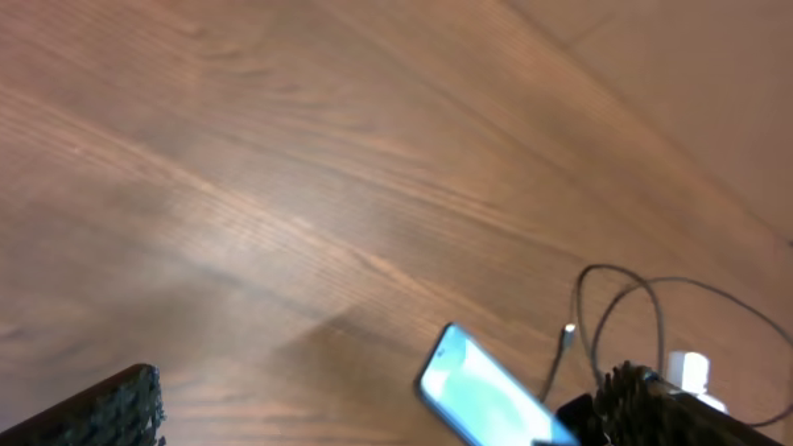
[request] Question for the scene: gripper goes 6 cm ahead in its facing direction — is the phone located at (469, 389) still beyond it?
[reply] Yes
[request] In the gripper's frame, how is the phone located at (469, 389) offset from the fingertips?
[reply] Right 6.4 cm, down 13.9 cm, forward 13.6 cm
